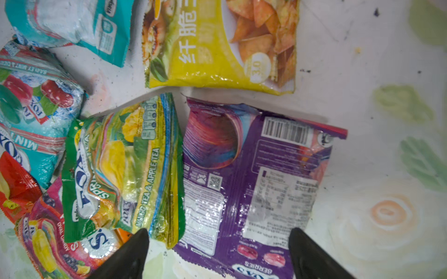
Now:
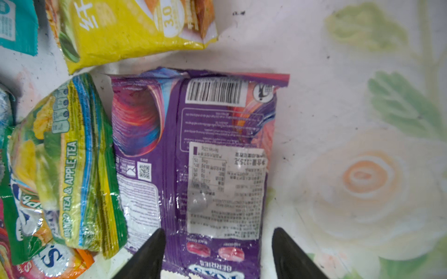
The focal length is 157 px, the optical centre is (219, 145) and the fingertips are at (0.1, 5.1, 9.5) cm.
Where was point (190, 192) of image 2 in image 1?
[252, 205]
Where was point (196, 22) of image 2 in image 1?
[277, 75]
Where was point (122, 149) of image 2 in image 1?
[195, 160]
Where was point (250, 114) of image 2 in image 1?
[313, 153]
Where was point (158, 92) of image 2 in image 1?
[238, 122]
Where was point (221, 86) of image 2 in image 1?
[292, 128]
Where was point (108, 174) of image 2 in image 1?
[178, 178]
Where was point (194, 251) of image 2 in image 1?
[243, 253]
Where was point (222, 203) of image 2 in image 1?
[278, 218]
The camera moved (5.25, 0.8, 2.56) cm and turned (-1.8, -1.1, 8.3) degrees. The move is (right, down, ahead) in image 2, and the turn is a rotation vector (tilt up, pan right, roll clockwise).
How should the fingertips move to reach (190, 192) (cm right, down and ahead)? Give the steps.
In image 1: (252, 205)
Lens distortion: small
Corrected for the turn = (252, 205) rotated by (1.8, 1.1, -8.3) degrees = (263, 194)
Shift in x = 263 - 190 = 73 px
Pixels from centre = 263 - 219 = 44 px
Depth = (focal length · move right - pixels from centre · move ahead) / shift = (157 · 5.25 - 44 · 2.56) / 73 = (824.25 - 112.64) / 73 = 711.61 / 73 = 9.7 cm
Right of the camera ≈ -1.8 cm
Down from the camera ≈ 2.7 cm
From the fingertips = (right, down, depth) - fingertips = (-1.8, 2.7, 9.7) - (0.1, 5.1, 9.5) = (-1.9, -2.4, 0.2) cm
Would the fingertips close on that exact spot? no
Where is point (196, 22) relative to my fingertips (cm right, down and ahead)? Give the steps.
In image 1: (277, 75)
Lens distortion: small
Corrected for the turn = (277, 75) rotated by (1.8, 1.1, -8.3) degrees = (270, 60)
Shift in x = 270 - 196 = 74 px
Pixels from centre = 270 - 219 = 51 px
Depth = (focal length · move right - pixels from centre · move ahead) / shift = (157 · 5.25 - 51 · 2.56) / 74 = (824.25 - 130.56) / 74 = 693.69 / 74 = 9.4 cm
Right of the camera ≈ -1.4 cm
Down from the camera ≈ -6.9 cm
From the fingertips = (right, down, depth) - fingertips = (-1.4, -6.9, 9.4) - (0.1, 5.1, 9.5) = (-1.5, -12.0, -0.1) cm
Would the fingertips close on that exact spot? no
